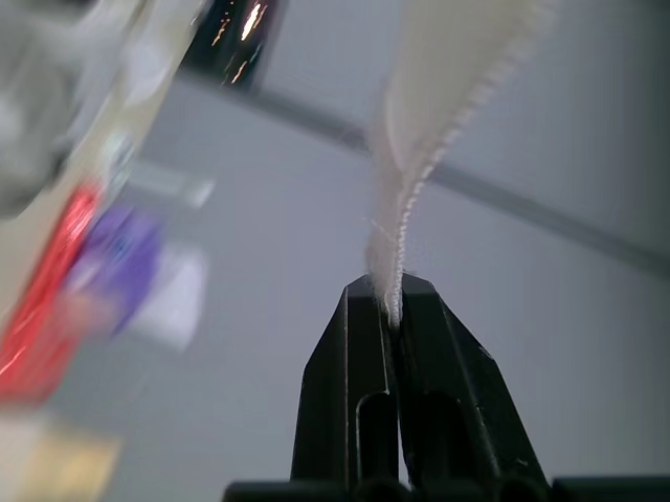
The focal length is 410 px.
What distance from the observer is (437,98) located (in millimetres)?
92

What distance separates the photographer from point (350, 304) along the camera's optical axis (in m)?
0.078

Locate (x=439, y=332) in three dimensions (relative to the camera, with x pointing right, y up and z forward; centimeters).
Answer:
(1.8, -1.3, 7.0)

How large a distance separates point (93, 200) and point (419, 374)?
0.486 meters

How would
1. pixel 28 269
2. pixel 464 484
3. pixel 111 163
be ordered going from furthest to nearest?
pixel 111 163, pixel 28 269, pixel 464 484

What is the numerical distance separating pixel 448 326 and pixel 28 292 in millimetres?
462

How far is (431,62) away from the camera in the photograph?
9.6 centimetres

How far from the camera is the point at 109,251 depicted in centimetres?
46.4

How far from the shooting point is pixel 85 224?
43.5cm

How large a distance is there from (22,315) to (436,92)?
47.8cm

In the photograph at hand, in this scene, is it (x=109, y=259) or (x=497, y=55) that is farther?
(x=109, y=259)

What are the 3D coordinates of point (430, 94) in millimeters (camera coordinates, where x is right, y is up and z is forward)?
(22, 37, 94)

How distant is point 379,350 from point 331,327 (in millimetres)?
11

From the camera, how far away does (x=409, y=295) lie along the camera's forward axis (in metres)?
0.076

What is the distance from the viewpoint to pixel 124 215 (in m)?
0.483

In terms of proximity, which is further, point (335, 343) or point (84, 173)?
point (84, 173)

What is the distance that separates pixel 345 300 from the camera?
0.259ft
